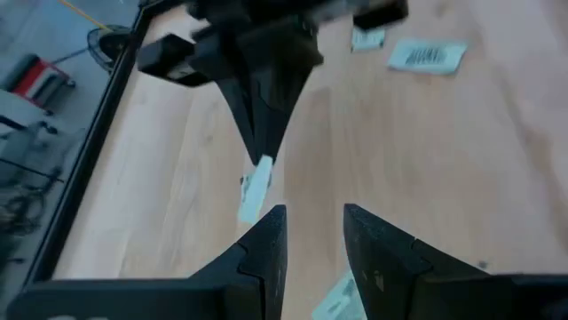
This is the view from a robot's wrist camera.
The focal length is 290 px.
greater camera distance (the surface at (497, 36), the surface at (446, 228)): surface at (497, 36)
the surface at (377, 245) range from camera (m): 0.075
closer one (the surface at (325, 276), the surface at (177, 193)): surface at (325, 276)
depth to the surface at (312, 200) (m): 0.250
